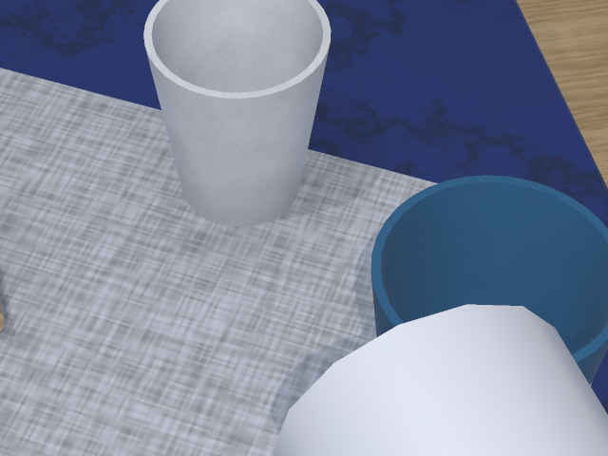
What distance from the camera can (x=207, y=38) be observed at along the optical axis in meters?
0.63

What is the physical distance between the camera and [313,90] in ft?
1.94

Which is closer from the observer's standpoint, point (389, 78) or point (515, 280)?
point (515, 280)

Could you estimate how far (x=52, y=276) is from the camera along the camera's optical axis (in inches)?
24.38

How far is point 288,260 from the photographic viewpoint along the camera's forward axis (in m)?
0.63

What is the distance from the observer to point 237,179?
1.998 feet

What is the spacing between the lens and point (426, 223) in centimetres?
50.6

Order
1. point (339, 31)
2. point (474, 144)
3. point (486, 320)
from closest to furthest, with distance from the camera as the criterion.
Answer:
1. point (486, 320)
2. point (474, 144)
3. point (339, 31)

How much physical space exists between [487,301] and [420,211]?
0.06 meters

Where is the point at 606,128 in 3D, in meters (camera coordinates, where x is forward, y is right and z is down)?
(1.810, 0.351, -0.115)

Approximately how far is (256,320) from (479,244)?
0.390 ft

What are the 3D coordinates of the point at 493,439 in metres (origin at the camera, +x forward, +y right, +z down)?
(0.231, 0.028, 0.031)

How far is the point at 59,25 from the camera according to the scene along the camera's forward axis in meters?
0.71

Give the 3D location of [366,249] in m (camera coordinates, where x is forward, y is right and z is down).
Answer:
(0.631, 0.025, 0.009)

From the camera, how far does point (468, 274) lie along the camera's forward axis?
1.742 feet

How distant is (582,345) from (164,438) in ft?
0.52

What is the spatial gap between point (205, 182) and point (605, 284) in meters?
0.19

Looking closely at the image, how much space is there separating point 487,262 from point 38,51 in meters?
0.27

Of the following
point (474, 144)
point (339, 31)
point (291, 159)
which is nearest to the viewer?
point (291, 159)

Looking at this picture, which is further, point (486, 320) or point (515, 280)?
point (515, 280)

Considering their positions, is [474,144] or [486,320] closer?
[486,320]

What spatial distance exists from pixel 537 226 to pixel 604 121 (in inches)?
52.82

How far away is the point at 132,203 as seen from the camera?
64.5 cm
